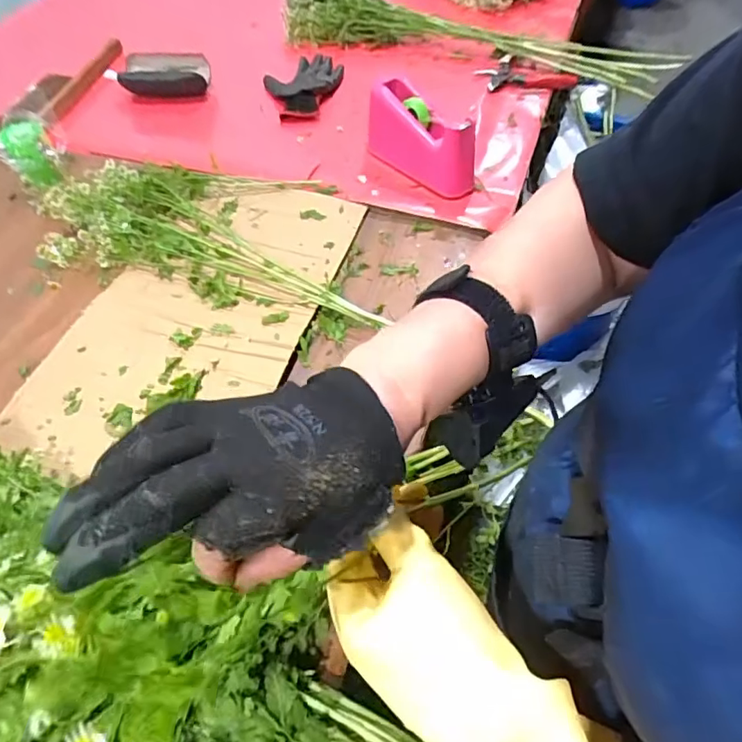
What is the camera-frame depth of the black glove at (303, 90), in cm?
98.6
